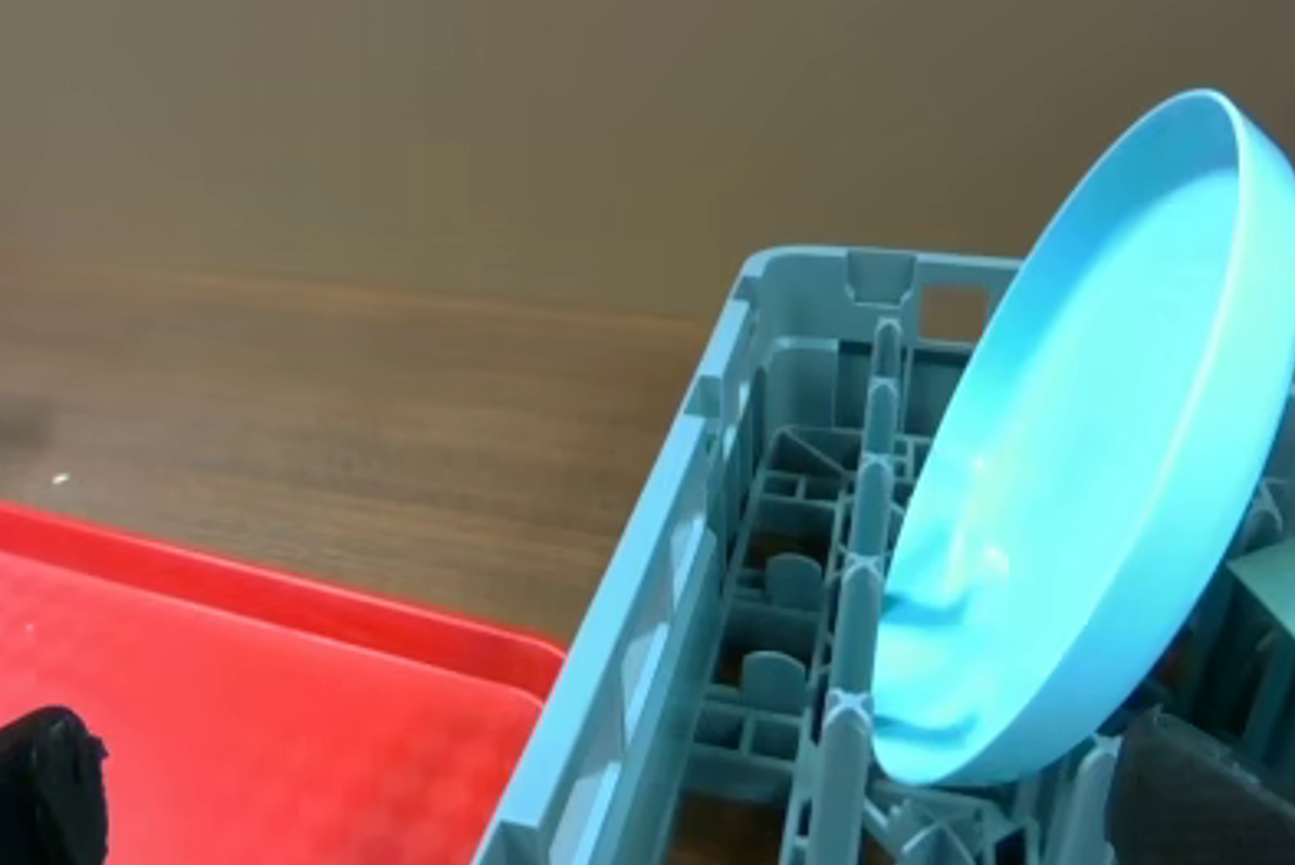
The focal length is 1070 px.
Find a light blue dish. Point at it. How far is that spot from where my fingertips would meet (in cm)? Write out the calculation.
Where the fingertips would meet: at (602, 765), depth ≈ 9.5 cm
Light blue dish: at (1115, 409), depth ≈ 29.5 cm
Forward = object depth - fingertip depth = 29.5 - 9.5 = 20.0 cm
Right of the fingertips ≈ 14.2 cm
Down from the fingertips ≈ -2.5 cm
Straight-line distance = √(forward² + right² + down²) = √(20.0² + 14.2² + (-2.5)²) = 24.7 cm
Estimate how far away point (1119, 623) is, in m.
0.195
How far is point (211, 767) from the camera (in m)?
0.340
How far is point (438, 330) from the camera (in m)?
0.651
